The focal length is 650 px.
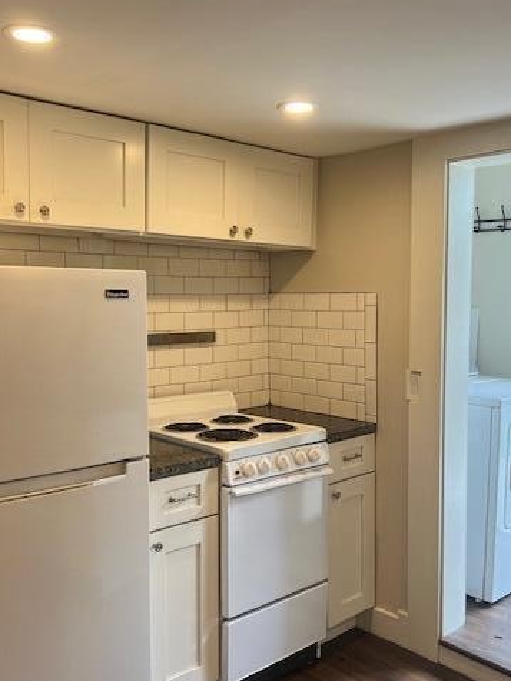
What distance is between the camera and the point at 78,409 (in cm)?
184

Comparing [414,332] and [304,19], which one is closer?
[304,19]

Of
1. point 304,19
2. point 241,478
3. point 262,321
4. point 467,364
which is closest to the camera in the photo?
point 304,19

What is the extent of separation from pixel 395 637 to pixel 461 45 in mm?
2333

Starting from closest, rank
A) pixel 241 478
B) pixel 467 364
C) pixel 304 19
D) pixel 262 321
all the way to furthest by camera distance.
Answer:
1. pixel 304 19
2. pixel 241 478
3. pixel 467 364
4. pixel 262 321

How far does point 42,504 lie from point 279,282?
1845mm

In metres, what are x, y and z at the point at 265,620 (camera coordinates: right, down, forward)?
(0.04, 1.06, 2.43)

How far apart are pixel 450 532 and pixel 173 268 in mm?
1638

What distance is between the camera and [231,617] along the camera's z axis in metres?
2.32

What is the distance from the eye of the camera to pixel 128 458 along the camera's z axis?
1969 mm

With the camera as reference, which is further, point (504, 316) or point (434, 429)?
point (504, 316)

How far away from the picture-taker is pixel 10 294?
1707 mm

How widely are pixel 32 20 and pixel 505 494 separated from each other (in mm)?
2660

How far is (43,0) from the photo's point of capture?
1.50 m

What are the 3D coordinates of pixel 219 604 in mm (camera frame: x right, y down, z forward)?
(-130, 958, 2328)

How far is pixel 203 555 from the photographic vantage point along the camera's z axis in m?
2.27

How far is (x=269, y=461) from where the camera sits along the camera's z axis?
2417 mm

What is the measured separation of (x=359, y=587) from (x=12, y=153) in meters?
2.21

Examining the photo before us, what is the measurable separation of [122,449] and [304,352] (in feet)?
4.62

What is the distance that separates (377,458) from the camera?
288cm

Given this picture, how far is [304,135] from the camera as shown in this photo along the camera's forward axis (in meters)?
2.67

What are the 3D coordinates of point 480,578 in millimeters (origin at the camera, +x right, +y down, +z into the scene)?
(1045, 1109, 3001)

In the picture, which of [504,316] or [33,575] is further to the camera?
[504,316]
